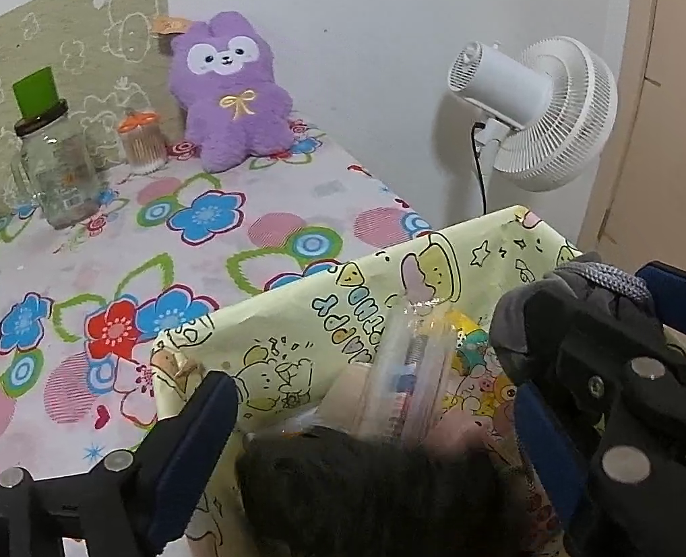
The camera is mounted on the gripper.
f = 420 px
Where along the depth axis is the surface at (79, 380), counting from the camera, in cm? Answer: about 26.1 centimeters
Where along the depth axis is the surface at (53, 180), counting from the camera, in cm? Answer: about 37.8 centimeters
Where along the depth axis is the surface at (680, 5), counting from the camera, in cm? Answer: about 55.3 centimeters
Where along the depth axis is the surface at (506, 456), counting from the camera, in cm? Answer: about 14.8 centimeters
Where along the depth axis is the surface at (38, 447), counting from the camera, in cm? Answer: about 21.7 centimeters
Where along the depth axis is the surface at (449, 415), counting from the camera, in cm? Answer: about 16.4 centimeters
